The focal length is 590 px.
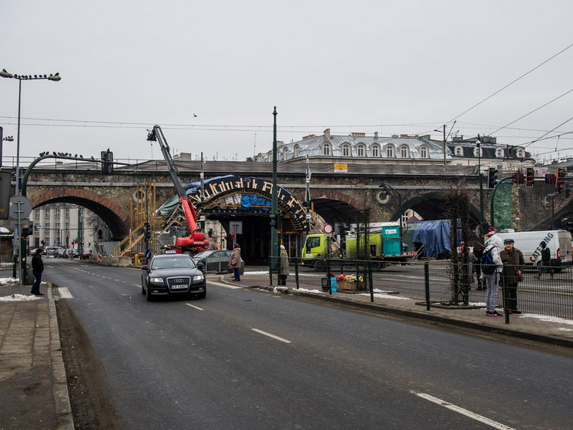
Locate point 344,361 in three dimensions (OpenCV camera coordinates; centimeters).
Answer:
(82, 206, 833)

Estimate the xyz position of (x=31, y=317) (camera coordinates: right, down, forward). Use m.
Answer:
(-5.71, 2.30, 13.20)

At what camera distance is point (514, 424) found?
17.6ft

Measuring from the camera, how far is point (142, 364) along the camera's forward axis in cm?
837

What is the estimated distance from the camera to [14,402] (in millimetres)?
6188

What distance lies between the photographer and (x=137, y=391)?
22.7ft

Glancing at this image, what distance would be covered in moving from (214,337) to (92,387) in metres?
3.57

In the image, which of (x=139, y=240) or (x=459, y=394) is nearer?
(x=459, y=394)

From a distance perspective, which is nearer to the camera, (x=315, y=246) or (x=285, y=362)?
(x=285, y=362)

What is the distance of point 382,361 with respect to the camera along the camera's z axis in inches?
325

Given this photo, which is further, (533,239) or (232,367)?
(533,239)

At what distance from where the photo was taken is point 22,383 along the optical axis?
23.0 feet

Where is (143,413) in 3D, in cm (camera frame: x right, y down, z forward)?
(-145, 202, 600)

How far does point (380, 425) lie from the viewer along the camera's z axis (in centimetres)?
538

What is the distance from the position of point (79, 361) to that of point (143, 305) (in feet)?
24.7

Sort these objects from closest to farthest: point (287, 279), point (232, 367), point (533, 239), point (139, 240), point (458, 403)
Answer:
point (458, 403) → point (232, 367) → point (287, 279) → point (533, 239) → point (139, 240)

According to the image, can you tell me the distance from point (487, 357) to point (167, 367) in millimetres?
4590

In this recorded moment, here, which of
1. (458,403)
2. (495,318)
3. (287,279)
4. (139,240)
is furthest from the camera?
(139,240)

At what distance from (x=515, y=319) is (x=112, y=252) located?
44.8m

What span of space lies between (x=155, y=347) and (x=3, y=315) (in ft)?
19.4

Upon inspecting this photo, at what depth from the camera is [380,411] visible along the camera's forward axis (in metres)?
5.82

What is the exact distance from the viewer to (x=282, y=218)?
42.4m

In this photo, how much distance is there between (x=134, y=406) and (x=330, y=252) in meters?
30.8
